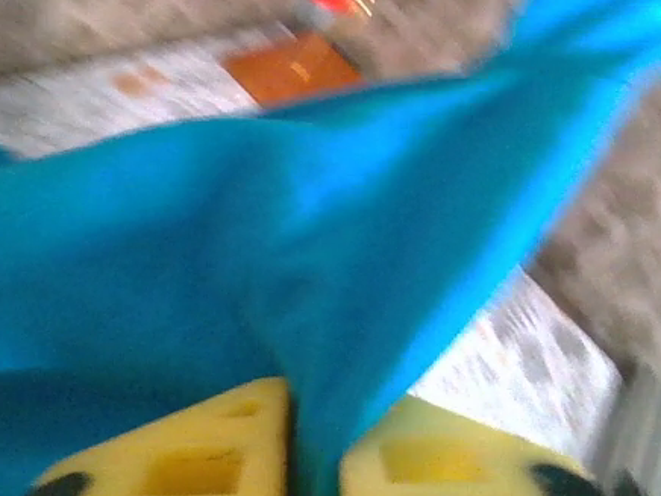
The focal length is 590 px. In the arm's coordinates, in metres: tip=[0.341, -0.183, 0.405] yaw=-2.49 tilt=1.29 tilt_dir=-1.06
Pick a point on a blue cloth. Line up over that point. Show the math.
Blue cloth: pixel (97, 335)
Going straight down, the gripper lands: below the picture
Error right in the picture ≈ -0.032 m
Error up in the picture ≈ 0.024 m
Picture right, in the arm's axes = (cos(yaw), sin(yaw)) = (cos(-2.49), sin(-2.49)) = (-0.795, -0.606)
Picture up, in the arm's axes = (-sin(yaw), cos(yaw)) = (0.606, -0.795)
Move = error right * picture right + error up * picture up = -0.032 * (-0.795, -0.606) + 0.024 * (0.606, -0.795) = (0.040, 0.000) m
Goal = tip + move = (0.341, -0.183) + (0.040, 0.000) = (0.381, -0.183) m
Distance to move = sqrt(0.040^2 + 0.000^2) = 0.040 m
Already lined up (within 0.02 m)? 0.040 >= 0.02, so no
